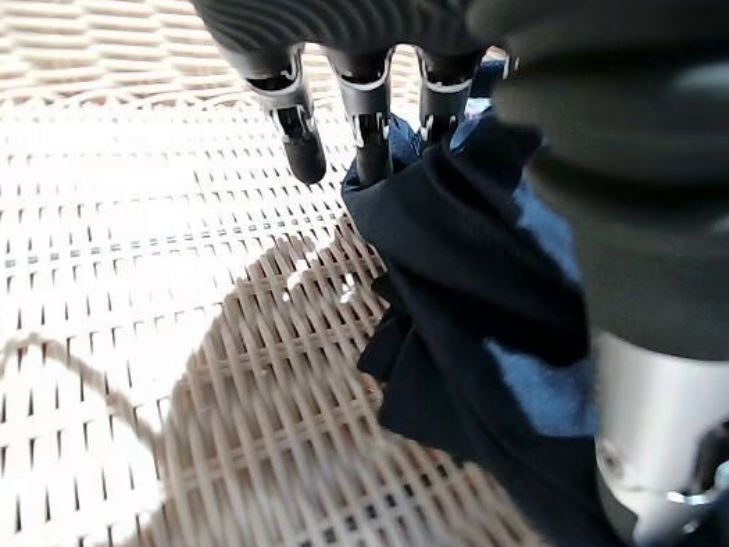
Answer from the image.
depth check: point 395,358 vs point 515,400, which is farther

Point 395,358

Camera-to-point 207,256 range?

About 17.4 cm

Roughly how far is point 515,400 from point 395,358 in the actual scene?

About 4.4 cm

Point 660,45 closer than point 353,10?

Yes

the depth at point 322,251?

About 18.9 cm

Find the distance between point 115,342 and the camera.

About 14.1 cm

